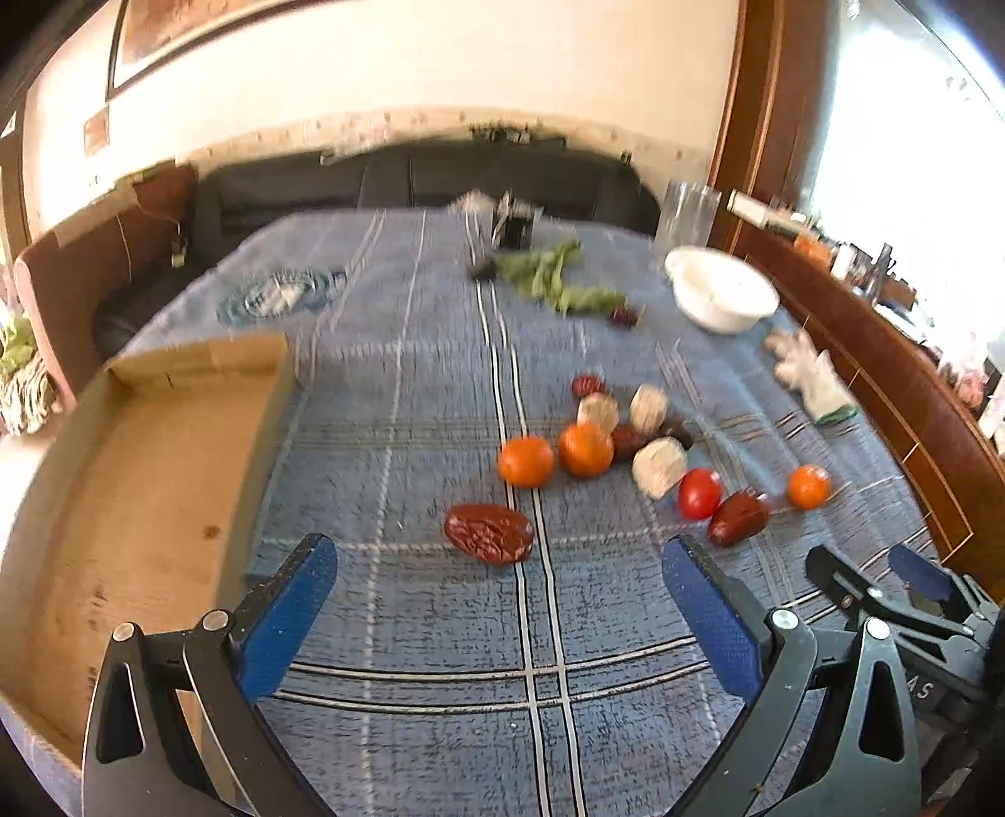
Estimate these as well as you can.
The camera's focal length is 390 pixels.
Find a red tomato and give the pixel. <699, 494>
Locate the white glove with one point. <808, 371>
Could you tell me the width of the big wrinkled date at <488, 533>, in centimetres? About 2.8 cm.
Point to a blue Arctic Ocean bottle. No blue Arctic Ocean bottle visible.
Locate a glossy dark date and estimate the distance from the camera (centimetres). <738, 519>, 18.9 cm
